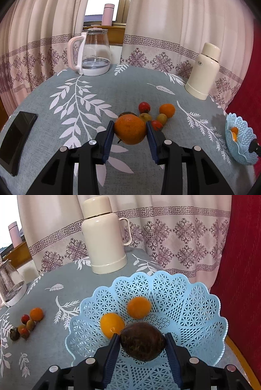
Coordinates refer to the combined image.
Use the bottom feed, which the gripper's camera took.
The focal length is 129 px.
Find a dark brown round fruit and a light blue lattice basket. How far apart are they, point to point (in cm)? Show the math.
Dark brown round fruit: at (142, 344), depth: about 10.2 cm
Light blue lattice basket: at (195, 308), depth: about 19.2 cm
Difference across the image: about 8.9 cm
Depth difference = 19.2 - 10.2 = 9.0 cm
Distance = sqrt(difference across the image^2 + depth difference^2) = sqrt(8.9^2 + 9.0^2) = 12.7 cm
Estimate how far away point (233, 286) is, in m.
0.774
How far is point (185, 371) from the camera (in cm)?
6.9
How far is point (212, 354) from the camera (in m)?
0.113
